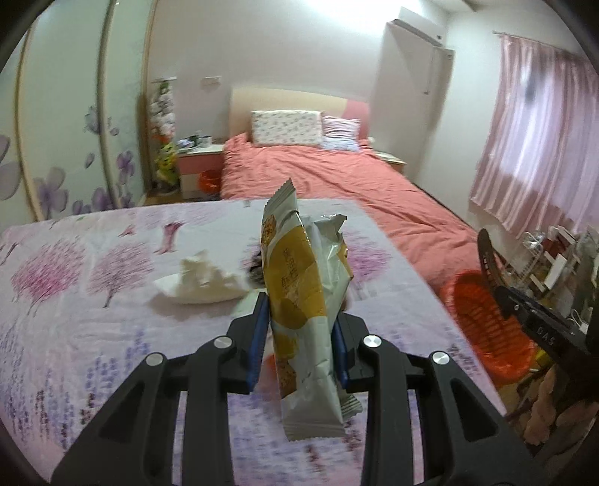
line length the crumpled white tissue seen at <202, 282> to the torn snack wrapper seen at <305, 310>:
21 centimeters.
pixel <291, 123> observed depth:
190 centimeters.
the crumpled white tissue seen at <202, 282> range from camera:
26 centimeters.
line length pixel <201, 282> to pixel <189, 123>:
218 centimeters.
